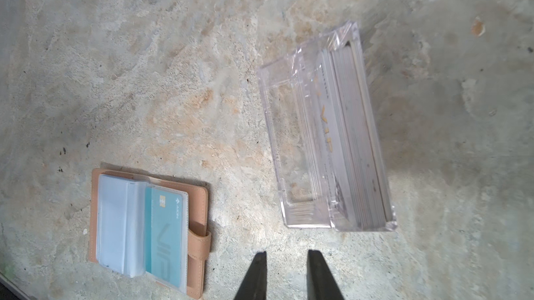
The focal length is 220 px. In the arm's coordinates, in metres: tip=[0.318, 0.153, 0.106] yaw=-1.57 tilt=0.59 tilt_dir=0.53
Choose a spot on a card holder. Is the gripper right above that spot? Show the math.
Card holder: pixel (198, 199)
Spot straight below the gripper: (325, 203)
Offset right in the picture ~ -0.126 m
Offset up in the picture ~ -0.005 m
Picture right, in the arm's axes = (cos(yaw), sin(yaw)) = (cos(-1.57), sin(-1.57)) = (0.001, -1.000)
Picture up, in the arm's axes = (-sin(yaw), cos(yaw)) = (1.000, 0.001)
Move = offset right * picture right + offset up * picture up = -0.126 * (0.001, -1.000) + (-0.005) * (1.000, 0.001) = (-0.005, 0.126) m
Target = tip + move = (0.318, 0.153) + (-0.005, 0.126) = (0.313, 0.279) m
Distance to move = sqrt((-0.005)**2 + 0.126**2) = 0.126 m
Lined up (within 0.02 m)? 0.126 >= 0.02, so no
